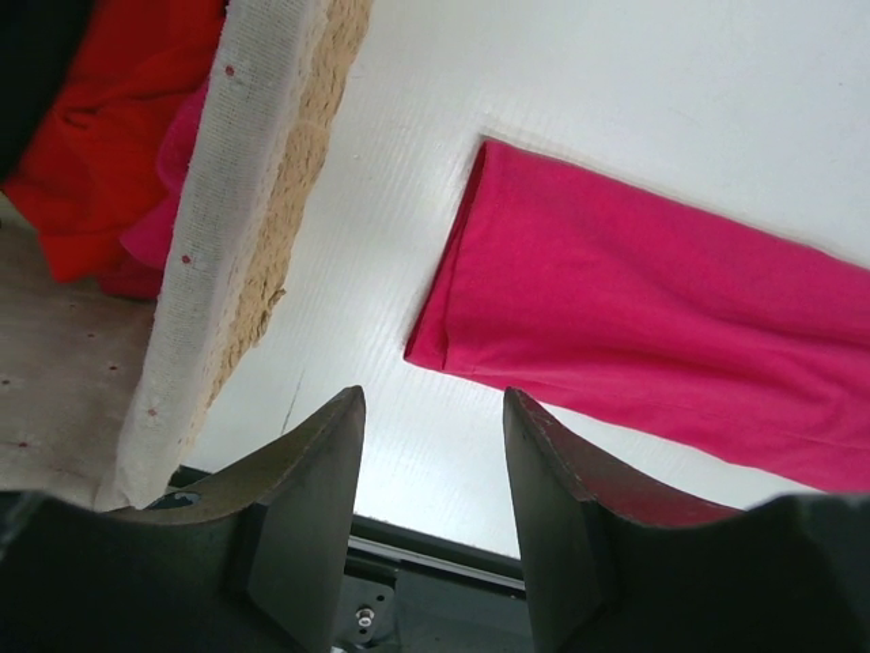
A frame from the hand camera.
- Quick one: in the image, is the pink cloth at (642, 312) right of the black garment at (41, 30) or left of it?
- Right.
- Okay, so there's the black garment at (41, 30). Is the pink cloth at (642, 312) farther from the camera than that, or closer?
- Farther.
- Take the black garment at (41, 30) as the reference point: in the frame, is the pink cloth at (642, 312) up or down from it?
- Down.
